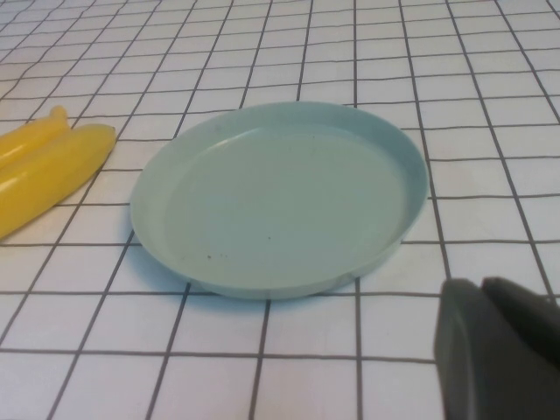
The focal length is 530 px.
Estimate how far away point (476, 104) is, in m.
0.42
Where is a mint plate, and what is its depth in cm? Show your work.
Position in the image: (280, 198)
Edge pixels: (131, 212), (427, 189)
Size in the image = √((427 − 131)² + (212 − 189)²) = 297 px
Physical size ≈ 18.5 cm
Depth = focal length × physical size / size in the image = 530 × 18.5 / 297 = 33.0 cm
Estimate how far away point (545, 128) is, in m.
0.39
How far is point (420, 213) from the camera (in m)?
0.31
